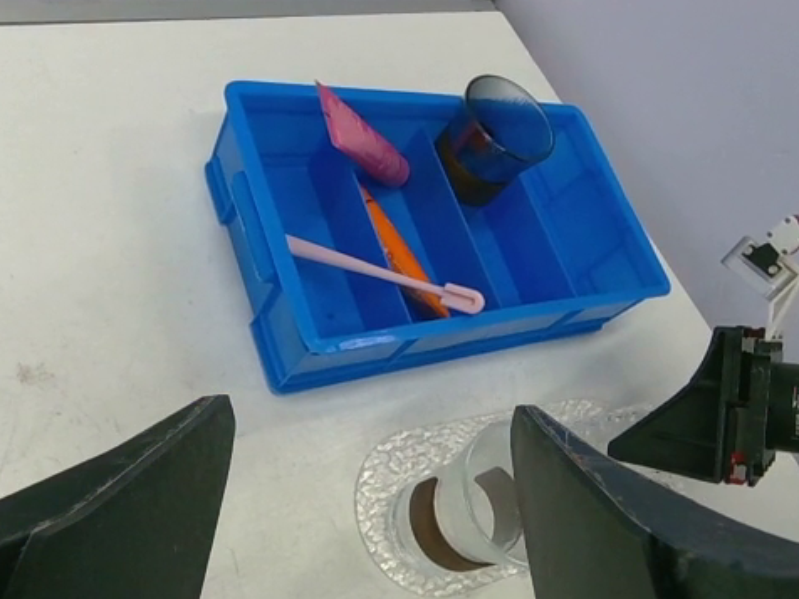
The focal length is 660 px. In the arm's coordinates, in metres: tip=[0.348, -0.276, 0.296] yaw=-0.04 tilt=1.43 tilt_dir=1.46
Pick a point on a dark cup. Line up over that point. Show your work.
Dark cup: pixel (507, 116)
Going straight down, the gripper lands at: (155, 593)
Offset right in the image ~ 0.188 m
Offset up in the image ~ 0.368 m
Image right, in the arm's axes = (cos(yaw), sin(yaw)) = (cos(-0.04), sin(-0.04)) = (0.999, -0.040)
Image up, in the arm's axes = (-sin(yaw), cos(yaw)) = (0.040, 0.999)
Move = offset right * image right + offset up * image up = 0.188 * (0.999, -0.040) + 0.368 * (0.040, 0.999) = (0.203, 0.360) m
New position = tip + move = (0.348, -0.276) + (0.203, 0.360) = (0.551, 0.084) m
Distance to move = sqrt(0.203**2 + 0.360**2) = 0.413 m
Lined up before the move (within 0.02 m)? 0.413 >= 0.02, so no
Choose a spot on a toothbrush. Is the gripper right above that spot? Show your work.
Toothbrush: pixel (459, 299)
Going straight down, the gripper lands at: (155, 593)
Offset right in the image ~ 0.142 m
Offset up in the image ~ 0.182 m
Image right, in the arm's axes = (cos(yaw), sin(yaw)) = (cos(-0.04), sin(-0.04)) = (0.999, -0.040)
Image up, in the arm's axes = (-sin(yaw), cos(yaw)) = (0.040, 0.999)
Move = offset right * image right + offset up * image up = 0.142 * (0.999, -0.040) + 0.182 * (0.040, 0.999) = (0.149, 0.176) m
New position = tip + move = (0.348, -0.276) + (0.149, 0.176) = (0.497, -0.100) m
Distance to move = sqrt(0.149**2 + 0.176**2) = 0.231 m
Lined up (within 0.02 m)? 0.231 >= 0.02, so no
